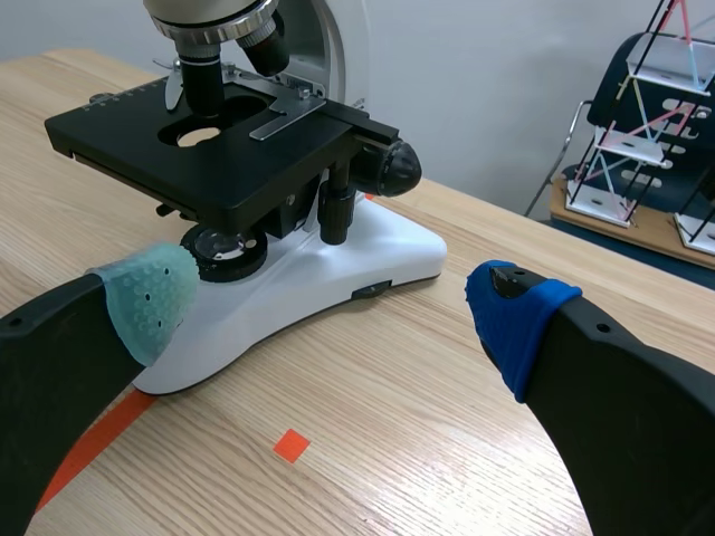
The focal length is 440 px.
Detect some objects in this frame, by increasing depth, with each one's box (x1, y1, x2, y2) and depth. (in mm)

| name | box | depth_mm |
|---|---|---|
| white microscope | [46, 0, 446, 394] | 255 |
| orange tape strip | [36, 390, 156, 511] | 300 |
| orange tape square | [274, 429, 311, 463] | 311 |

